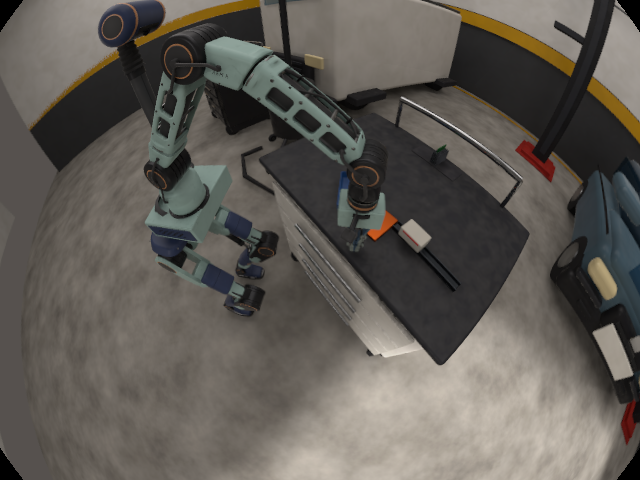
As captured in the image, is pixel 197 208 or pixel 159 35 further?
pixel 159 35

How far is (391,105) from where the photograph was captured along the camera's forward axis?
8.678 ft

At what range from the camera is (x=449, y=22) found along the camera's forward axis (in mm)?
1879

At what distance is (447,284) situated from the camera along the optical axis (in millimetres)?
551

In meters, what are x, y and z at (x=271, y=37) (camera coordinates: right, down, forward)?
(-0.671, -2.802, 2.261)

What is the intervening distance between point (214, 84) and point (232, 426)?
275.2 centimetres

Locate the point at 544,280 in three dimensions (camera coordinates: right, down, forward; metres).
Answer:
(1.934, 0.349, 1.285)

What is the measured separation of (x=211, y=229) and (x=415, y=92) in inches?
146.29

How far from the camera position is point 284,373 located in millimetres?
1115

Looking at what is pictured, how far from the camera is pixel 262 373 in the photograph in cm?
111.3

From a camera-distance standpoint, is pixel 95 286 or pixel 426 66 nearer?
pixel 95 286

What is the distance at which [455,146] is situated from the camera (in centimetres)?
216.6

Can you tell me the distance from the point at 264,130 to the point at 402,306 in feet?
7.957

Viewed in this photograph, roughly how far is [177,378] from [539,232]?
3.236m

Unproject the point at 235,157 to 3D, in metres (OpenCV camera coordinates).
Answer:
(-0.845, -0.825, 2.094)

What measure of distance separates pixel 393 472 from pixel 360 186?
147.2 centimetres

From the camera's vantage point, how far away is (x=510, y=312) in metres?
1.197

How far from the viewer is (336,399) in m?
1.032

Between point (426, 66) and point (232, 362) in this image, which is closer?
point (232, 362)

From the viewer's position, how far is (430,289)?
556 mm

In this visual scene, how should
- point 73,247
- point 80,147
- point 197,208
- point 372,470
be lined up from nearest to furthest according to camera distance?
point 197,208 → point 372,470 → point 73,247 → point 80,147

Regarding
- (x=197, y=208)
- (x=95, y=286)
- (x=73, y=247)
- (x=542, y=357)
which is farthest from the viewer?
(x=73, y=247)

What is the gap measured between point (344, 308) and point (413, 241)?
0.522 m
